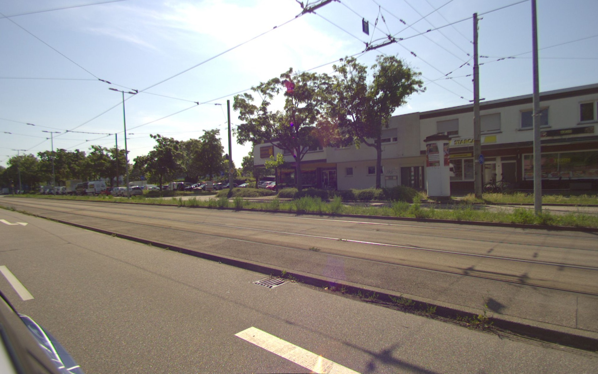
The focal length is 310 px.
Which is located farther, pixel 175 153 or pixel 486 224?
pixel 175 153

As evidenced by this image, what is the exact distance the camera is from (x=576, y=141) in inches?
840

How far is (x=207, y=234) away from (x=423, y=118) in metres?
23.5

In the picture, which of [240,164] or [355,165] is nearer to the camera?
[355,165]

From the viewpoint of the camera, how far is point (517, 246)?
21.0 ft

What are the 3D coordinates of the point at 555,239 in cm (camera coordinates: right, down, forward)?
(589, 117, 702)

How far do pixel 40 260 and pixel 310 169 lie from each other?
106 feet

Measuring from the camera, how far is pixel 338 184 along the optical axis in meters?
35.2

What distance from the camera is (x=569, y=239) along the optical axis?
6947 millimetres

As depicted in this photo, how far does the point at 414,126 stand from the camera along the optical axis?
2753 cm

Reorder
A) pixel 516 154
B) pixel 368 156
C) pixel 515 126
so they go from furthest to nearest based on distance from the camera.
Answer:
1. pixel 368 156
2. pixel 516 154
3. pixel 515 126

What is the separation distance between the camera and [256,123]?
25901 millimetres

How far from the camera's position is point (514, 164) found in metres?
25.3

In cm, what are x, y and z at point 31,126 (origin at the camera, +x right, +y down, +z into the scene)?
(-1771, -391, 2094)

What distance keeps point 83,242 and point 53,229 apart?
14.9 ft

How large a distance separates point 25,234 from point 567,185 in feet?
103

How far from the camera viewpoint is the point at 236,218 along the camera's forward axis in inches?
545

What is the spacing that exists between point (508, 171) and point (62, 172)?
9135cm

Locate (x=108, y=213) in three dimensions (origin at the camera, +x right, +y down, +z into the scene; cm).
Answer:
(-1092, 161, 1826)

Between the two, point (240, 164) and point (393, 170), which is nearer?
point (393, 170)

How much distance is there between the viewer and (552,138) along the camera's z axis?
21.5 m

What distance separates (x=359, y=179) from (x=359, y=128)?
12.2m

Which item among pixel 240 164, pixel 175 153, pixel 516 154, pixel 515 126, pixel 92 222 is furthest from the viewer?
pixel 240 164
